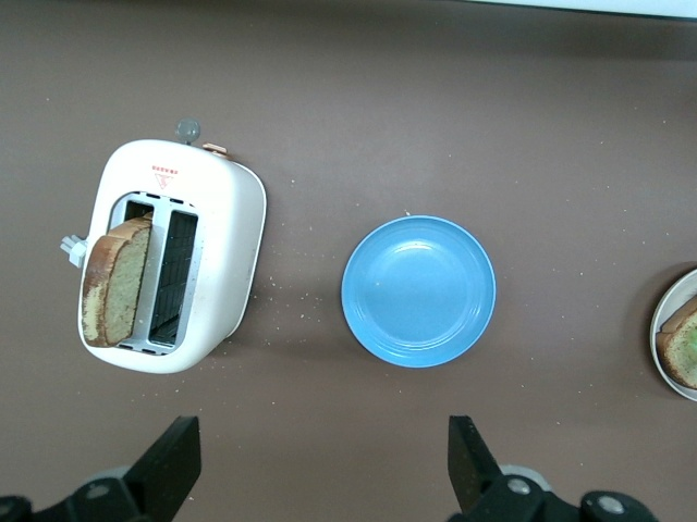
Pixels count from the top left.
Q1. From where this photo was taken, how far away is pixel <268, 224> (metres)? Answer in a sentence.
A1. Pixel <268, 224> sits about 0.550 m away.

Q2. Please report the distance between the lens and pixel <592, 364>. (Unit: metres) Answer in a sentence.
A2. It's about 0.586 m away.

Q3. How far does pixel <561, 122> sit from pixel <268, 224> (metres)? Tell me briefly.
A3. About 0.407 m, straight-line.

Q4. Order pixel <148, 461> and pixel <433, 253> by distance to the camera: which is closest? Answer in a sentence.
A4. It looks like pixel <148, 461> is nearer.

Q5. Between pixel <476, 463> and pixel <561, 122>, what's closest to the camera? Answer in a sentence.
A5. That would be pixel <476, 463>.

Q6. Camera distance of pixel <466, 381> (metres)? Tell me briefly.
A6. 0.582 m from the camera.

